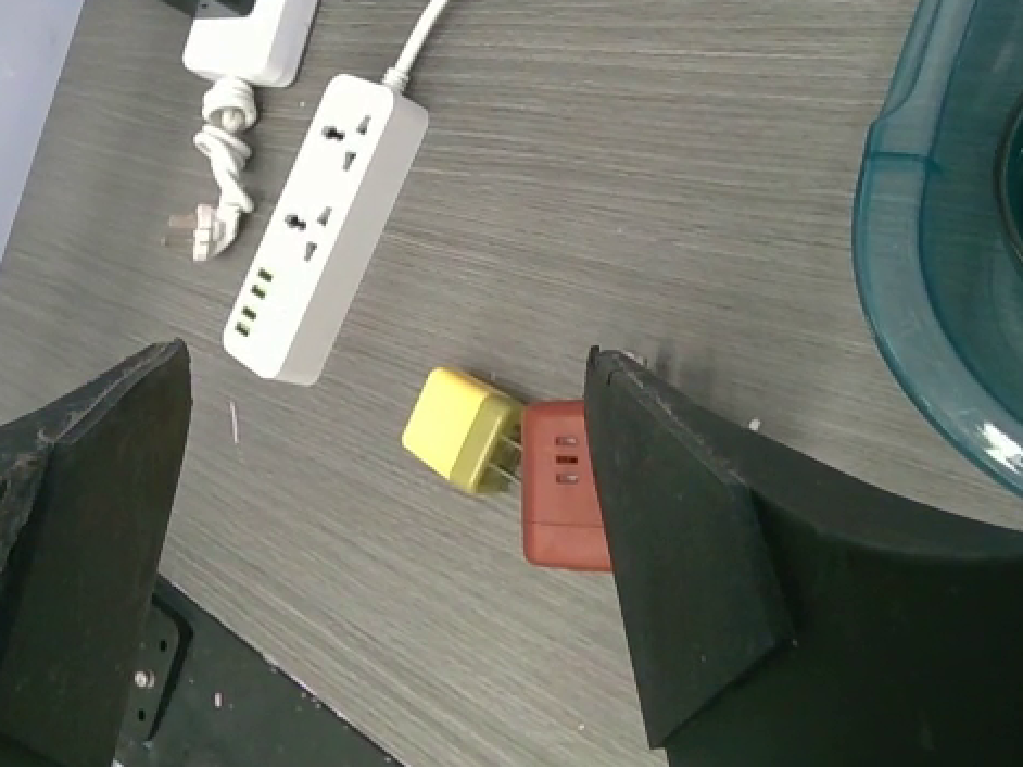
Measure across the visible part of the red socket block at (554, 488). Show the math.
Physical size ~ 5.7 cm
Endpoints: (539, 402), (569, 569)
Apparent size = sqrt((569 - 539)**2 + (569 - 402)**2) = 170 px
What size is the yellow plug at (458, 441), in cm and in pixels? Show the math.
Physical size ~ 4.4 cm
Endpoints: (443, 477), (485, 381)
Apparent size = sqrt((485 - 443)**2 + (477 - 381)**2) = 105 px
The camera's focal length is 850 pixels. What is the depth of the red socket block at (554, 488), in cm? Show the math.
Depth = focal length * physical size / apparent size = 850 * 5.7 / 170 = 28.5 cm
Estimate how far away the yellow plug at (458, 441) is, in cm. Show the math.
Depth = focal length * physical size / apparent size = 850 * 4.4 / 105 = 35.6 cm
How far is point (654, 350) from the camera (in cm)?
34.2
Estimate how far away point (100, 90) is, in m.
0.641
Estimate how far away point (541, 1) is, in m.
0.410
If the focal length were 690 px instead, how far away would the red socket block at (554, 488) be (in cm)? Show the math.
Depth = focal length * physical size / apparent size = 690 * 5.7 / 170 = 23.1 cm
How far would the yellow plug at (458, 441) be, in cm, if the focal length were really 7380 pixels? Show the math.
Depth = focal length * physical size / apparent size = 7380 * 4.4 / 105 = 309.3 cm
